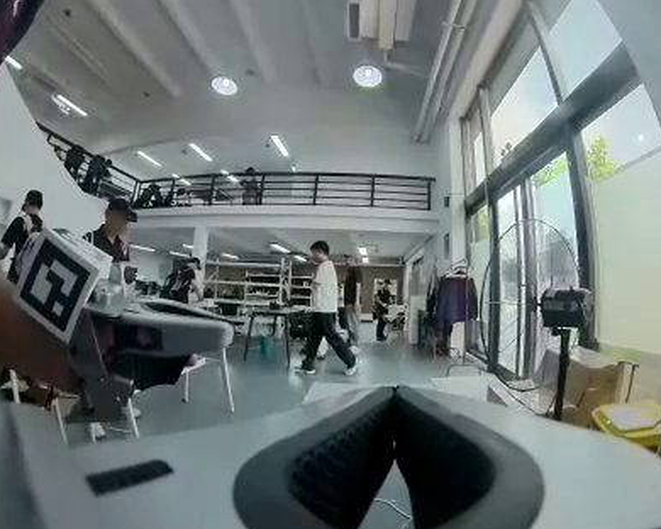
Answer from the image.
Input: The spot at (319,139) or the spot at (388,63): which one is farther away from the camera?
Output: the spot at (319,139)
Input: The spot at (605,331) or the spot at (221,197): which one is farther away from the camera?
Output: the spot at (221,197)
Input: The spot at (229,307) or the spot at (516,104): which one is farther away from the camera?
Output: the spot at (229,307)
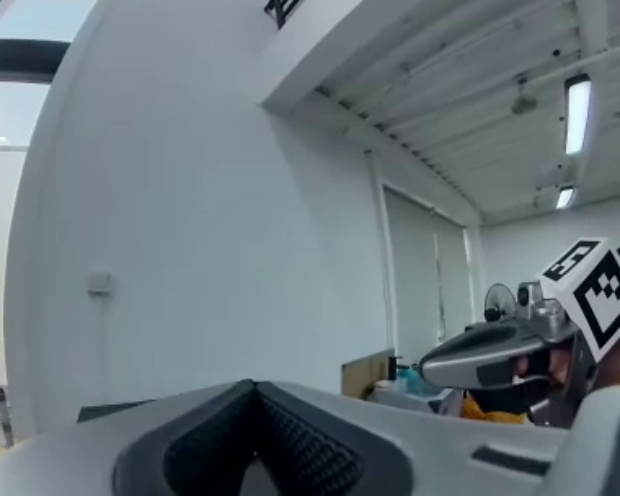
Input: The spot at (253,340) or the spot at (456,108): which one is farther away from the camera?
Output: the spot at (456,108)
Input: The spot at (343,284) or the spot at (263,309): which one is farther away from the camera?
Output: the spot at (343,284)
Input: The spot at (446,271) or the spot at (188,178): which one is farther away from the camera?
Output: the spot at (446,271)
